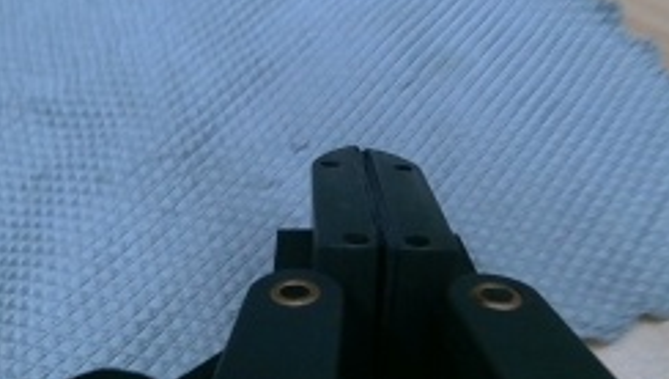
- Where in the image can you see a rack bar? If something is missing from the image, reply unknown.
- unknown
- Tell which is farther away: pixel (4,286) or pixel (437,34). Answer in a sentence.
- Pixel (437,34) lies farther out.
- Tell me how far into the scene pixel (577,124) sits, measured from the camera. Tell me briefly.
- Roughly 13.6 cm from the viewpoint.
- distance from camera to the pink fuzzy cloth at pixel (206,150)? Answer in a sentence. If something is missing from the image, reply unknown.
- unknown
